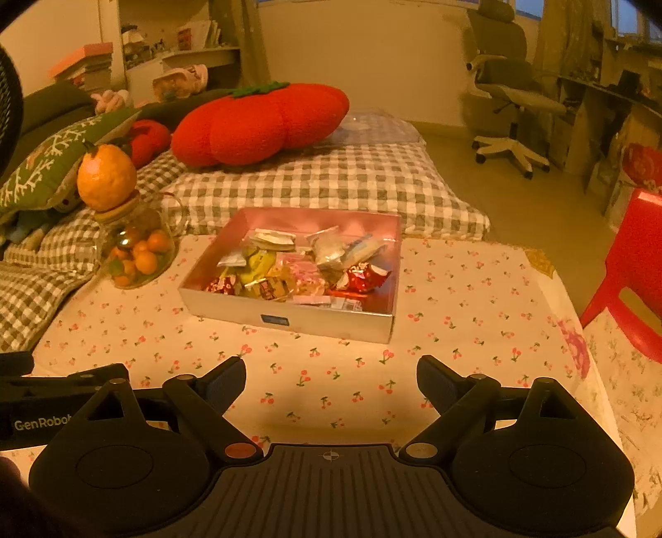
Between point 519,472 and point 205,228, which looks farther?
point 205,228

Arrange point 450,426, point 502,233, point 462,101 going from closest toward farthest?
1. point 450,426
2. point 502,233
3. point 462,101

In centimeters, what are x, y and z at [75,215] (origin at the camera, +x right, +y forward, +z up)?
(-55.9, 48.7, 15.3)

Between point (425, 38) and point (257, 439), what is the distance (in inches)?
93.01

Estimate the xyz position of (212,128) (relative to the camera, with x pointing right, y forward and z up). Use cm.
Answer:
(-20.6, 45.6, 27.1)

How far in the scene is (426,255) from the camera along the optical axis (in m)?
0.440

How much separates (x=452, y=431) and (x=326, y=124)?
21.35 inches

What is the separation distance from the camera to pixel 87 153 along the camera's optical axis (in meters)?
0.306

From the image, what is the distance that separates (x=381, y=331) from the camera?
31.4 centimetres

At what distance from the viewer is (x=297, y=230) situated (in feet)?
1.599

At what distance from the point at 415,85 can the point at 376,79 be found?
0.282 metres

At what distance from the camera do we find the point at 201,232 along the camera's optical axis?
508mm

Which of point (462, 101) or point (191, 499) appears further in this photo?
point (462, 101)

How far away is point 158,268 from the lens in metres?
0.435

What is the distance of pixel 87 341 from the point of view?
1.115 ft

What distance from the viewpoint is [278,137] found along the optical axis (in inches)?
18.50

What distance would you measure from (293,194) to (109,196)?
29.1 centimetres

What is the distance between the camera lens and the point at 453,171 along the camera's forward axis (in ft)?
5.046

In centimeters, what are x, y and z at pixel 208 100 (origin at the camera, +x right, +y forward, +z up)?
(-37.0, 75.2, 55.4)

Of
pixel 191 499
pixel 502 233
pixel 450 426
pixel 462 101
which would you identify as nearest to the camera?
pixel 191 499

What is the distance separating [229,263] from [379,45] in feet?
7.005

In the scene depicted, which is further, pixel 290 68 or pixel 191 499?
pixel 290 68

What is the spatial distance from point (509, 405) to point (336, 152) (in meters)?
0.571
